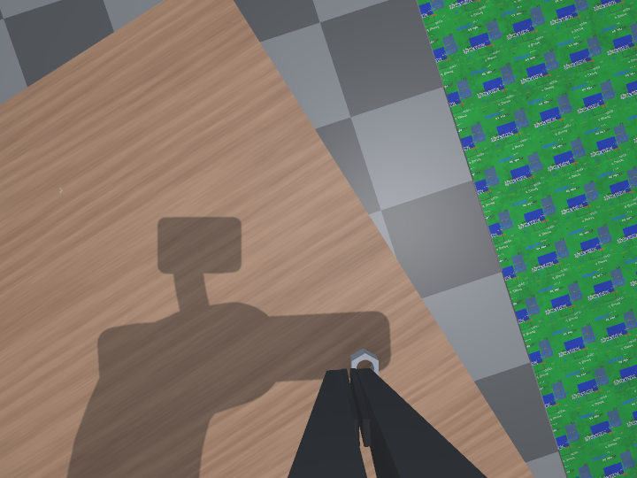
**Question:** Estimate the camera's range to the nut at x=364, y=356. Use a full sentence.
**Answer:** Seen from the camera, the nut at x=364, y=356 lies at a depth of 7.3 inches.

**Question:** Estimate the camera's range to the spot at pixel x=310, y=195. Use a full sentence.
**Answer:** Seen from the camera, the spot at pixel x=310, y=195 lies at a depth of 7.6 inches.

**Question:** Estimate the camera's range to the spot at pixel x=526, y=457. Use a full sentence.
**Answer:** Seen from the camera, the spot at pixel x=526, y=457 lies at a depth of 7.8 inches.

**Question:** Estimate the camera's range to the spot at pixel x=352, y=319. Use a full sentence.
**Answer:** Seen from the camera, the spot at pixel x=352, y=319 lies at a depth of 7.6 inches.

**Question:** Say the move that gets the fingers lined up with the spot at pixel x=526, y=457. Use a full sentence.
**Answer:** Pointing the fingers straight at the spot at pixel x=526, y=457 calls for a shift of 4.7 inches to the right and 3.3 inches down.

